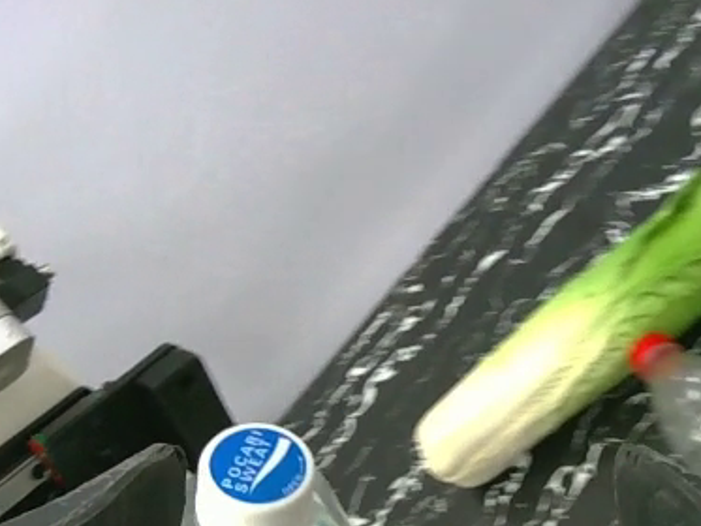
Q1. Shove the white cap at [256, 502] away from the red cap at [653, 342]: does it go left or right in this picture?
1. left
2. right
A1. 1

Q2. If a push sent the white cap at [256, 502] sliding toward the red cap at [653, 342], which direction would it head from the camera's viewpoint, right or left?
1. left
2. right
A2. 2

